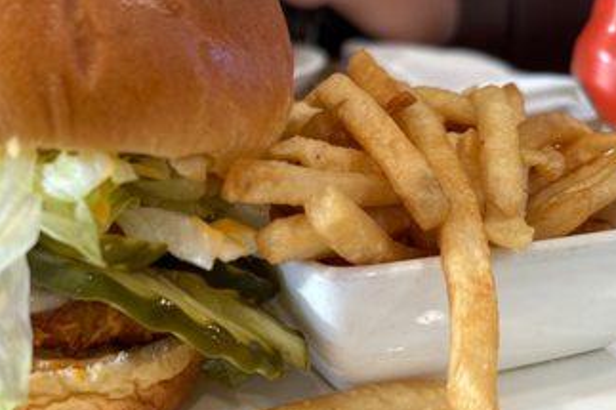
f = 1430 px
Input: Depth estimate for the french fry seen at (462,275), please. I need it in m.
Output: 0.316 m.
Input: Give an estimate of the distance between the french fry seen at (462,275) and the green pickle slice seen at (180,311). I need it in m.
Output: 0.066 m.
